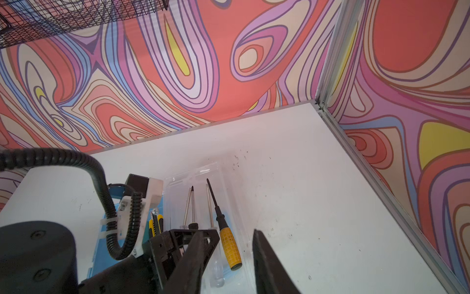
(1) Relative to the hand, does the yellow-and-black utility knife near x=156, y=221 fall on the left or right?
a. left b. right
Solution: a. left
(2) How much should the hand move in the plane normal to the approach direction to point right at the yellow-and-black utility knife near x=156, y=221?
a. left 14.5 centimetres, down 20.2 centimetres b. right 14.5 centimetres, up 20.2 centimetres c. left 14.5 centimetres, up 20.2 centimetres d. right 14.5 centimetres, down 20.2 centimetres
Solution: a. left 14.5 centimetres, down 20.2 centimetres
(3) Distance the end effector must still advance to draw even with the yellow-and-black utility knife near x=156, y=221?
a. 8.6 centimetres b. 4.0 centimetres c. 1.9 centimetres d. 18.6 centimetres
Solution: d. 18.6 centimetres
